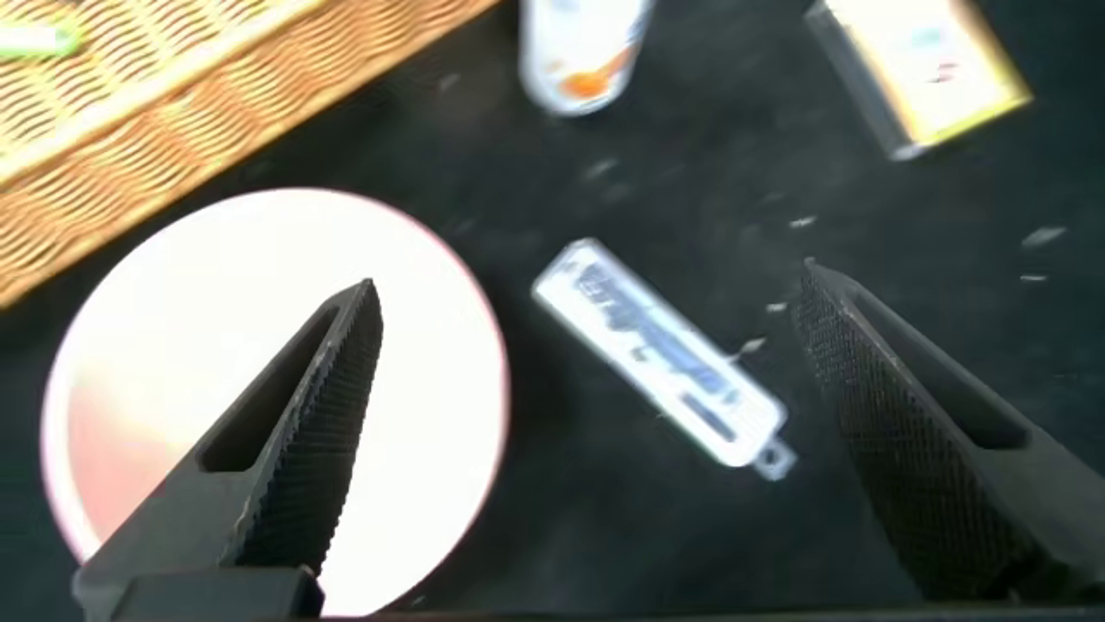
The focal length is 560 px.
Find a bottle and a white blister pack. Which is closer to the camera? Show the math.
Bottle: at (580, 33), depth: about 22.1 cm
White blister pack: at (589, 291), depth: about 26.0 cm
Comparison: 22.1 < 26.0
Closer: bottle
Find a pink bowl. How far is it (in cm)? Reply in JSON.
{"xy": [201, 303], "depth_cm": 23.1}
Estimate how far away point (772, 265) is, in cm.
27.8
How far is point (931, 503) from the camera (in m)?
0.08
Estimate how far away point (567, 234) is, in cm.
27.5
